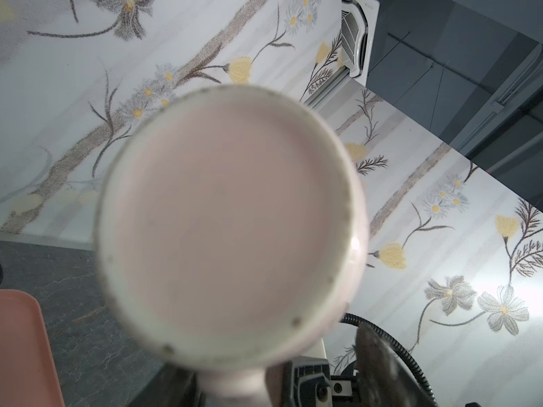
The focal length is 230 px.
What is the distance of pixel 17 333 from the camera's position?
14.06 inches

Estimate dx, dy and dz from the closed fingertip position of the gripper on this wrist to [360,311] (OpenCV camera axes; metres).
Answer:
(0.249, 0.238, 0.541)

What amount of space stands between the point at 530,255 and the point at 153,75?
1.007 meters

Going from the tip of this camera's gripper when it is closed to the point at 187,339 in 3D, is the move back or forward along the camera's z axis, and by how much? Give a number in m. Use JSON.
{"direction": "back", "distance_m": 0.038}

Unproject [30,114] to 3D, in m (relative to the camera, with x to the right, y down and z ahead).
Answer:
(-0.396, -0.137, 0.396)

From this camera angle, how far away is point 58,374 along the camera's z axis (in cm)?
36.2

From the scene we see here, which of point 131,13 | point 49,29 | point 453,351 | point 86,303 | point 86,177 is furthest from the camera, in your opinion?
point 453,351

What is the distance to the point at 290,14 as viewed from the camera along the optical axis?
57.9 cm

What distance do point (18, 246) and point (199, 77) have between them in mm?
473

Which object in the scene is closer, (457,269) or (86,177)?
(86,177)

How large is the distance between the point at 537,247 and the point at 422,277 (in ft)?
0.985

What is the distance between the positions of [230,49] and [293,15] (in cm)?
19.9

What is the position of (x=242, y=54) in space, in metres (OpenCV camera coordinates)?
(-0.071, -0.348, 0.567)

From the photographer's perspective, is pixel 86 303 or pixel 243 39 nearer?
pixel 86 303

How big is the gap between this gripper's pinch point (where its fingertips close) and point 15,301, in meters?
0.506

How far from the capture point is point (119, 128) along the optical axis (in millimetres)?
502

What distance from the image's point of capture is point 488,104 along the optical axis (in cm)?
199.2

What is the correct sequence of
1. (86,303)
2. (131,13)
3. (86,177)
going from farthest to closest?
(86,177) → (86,303) → (131,13)

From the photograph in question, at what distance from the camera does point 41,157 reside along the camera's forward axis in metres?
0.444

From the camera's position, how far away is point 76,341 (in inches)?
16.26

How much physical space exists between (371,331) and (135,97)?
22.32 inches

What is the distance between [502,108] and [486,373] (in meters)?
2.400

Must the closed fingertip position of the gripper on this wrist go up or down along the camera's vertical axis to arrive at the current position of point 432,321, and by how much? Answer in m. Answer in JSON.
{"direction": "down", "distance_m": 0.244}

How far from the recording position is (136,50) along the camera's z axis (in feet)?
1.415

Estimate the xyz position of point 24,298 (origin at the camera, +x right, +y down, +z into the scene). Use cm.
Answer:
(-39.4, 14.3, 38.8)

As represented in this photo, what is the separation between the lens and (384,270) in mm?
646

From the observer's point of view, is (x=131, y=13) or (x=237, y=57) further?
(x=237, y=57)
